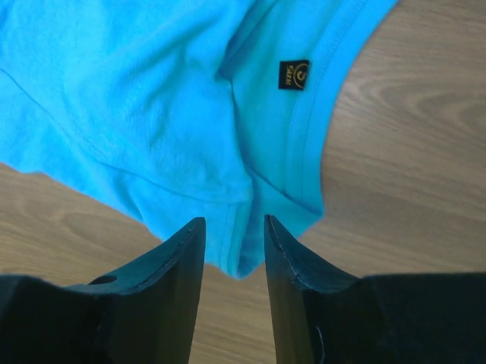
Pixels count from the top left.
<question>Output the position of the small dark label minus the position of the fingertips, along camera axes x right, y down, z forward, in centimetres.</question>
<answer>(3.2, -7.9, 1.8)</answer>
